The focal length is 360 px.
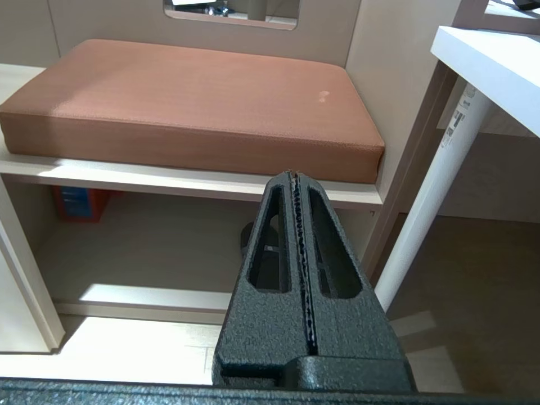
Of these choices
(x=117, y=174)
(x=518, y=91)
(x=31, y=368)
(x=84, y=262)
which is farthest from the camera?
(x=84, y=262)

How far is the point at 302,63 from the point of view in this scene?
0.92 meters

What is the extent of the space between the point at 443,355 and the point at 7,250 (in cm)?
94.9

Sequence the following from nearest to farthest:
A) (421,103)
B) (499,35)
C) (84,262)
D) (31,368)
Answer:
(499,35), (421,103), (31,368), (84,262)

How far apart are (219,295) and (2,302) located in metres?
0.44

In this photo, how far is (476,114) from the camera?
45.8 centimetres

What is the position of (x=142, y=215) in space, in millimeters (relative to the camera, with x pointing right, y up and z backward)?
(-366, -38, -1019)

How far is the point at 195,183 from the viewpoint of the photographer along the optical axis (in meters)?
0.63

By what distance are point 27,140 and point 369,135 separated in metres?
0.60

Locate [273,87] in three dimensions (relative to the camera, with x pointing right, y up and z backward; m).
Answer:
(0.006, 0.243, -0.771)

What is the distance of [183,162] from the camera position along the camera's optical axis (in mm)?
647

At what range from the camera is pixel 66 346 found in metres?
0.78

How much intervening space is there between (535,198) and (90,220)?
1.46 m

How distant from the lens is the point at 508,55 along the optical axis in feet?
1.23

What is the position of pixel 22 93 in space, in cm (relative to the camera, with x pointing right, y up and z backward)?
(-43.6, 19.3, -61.5)

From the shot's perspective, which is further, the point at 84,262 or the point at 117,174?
the point at 84,262

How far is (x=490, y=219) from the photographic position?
1.30m

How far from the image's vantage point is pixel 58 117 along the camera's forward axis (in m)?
0.59

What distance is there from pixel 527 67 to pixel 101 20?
2.969ft

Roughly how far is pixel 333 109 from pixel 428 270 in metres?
0.62

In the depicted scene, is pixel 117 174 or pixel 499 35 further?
pixel 117 174

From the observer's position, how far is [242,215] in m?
1.07

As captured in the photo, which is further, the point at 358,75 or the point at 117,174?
the point at 358,75
